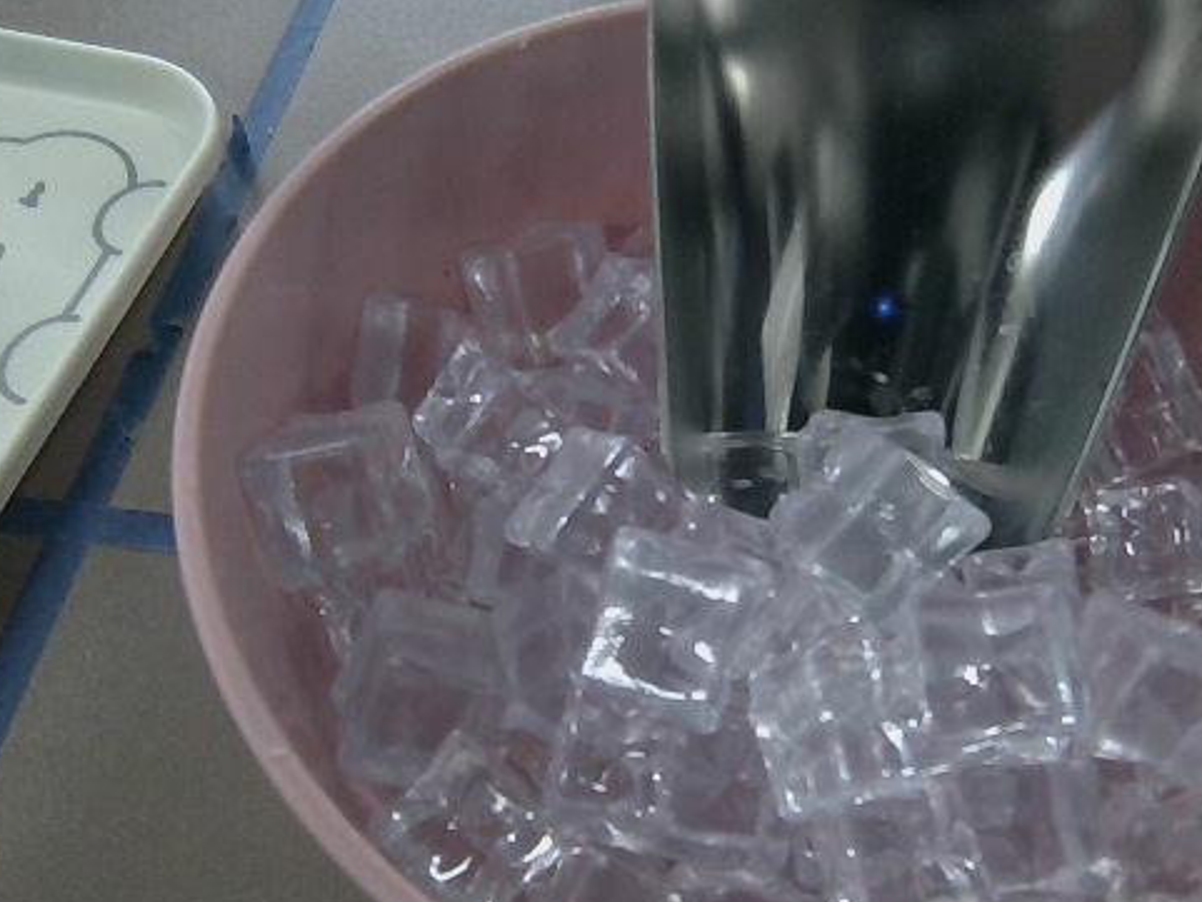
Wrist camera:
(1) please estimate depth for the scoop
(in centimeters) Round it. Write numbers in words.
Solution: Nineteen centimetres.
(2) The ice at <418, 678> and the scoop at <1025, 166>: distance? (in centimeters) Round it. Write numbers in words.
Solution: Thirteen centimetres.
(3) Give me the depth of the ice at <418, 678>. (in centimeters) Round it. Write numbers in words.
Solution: Eighteen centimetres.
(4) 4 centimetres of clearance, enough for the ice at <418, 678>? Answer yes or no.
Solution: Yes.
